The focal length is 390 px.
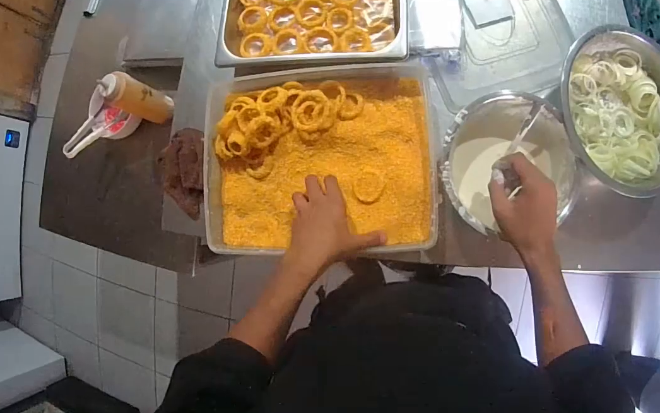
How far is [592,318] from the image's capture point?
133.6 centimetres

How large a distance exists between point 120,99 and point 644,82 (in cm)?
93.7

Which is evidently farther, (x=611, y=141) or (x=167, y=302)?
(x=167, y=302)

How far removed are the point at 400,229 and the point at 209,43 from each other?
0.495 m

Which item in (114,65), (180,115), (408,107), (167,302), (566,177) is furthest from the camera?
(167,302)

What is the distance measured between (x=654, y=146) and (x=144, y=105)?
37.91 inches

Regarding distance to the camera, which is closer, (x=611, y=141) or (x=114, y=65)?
(x=611, y=141)

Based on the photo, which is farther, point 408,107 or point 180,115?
point 180,115

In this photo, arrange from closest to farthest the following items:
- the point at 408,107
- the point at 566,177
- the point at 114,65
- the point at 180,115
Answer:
the point at 566,177
the point at 408,107
the point at 180,115
the point at 114,65

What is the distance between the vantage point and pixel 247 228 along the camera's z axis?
644 millimetres

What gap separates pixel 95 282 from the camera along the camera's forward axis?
5.514 feet

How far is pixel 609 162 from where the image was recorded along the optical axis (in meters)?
0.510

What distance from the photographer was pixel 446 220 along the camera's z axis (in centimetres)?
59.8

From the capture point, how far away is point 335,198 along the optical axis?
0.544 meters

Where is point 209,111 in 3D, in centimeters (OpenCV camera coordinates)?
(-20.0, -15.3, 60.0)

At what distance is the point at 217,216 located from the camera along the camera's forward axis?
636mm

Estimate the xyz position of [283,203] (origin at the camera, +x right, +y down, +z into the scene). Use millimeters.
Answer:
(-75, -5, 630)

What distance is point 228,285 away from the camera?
1.575 metres

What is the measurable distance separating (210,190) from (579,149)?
0.574 meters

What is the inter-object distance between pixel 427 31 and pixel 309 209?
13.65 inches

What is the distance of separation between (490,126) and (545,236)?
199 millimetres

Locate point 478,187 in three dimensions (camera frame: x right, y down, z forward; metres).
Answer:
(0.227, -0.027, 0.564)

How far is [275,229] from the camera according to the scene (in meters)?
0.637
